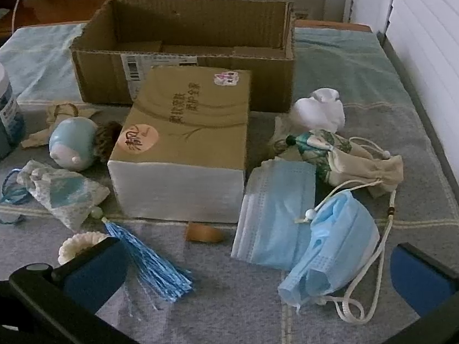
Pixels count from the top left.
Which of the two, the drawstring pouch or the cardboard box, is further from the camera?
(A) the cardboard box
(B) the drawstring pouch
A
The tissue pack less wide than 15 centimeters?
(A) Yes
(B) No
A
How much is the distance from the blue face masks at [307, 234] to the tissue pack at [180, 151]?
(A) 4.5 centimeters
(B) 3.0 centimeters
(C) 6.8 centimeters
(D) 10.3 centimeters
D
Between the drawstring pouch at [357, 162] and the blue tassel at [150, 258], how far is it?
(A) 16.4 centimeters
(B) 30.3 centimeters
A
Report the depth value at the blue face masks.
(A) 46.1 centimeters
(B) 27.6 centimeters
B
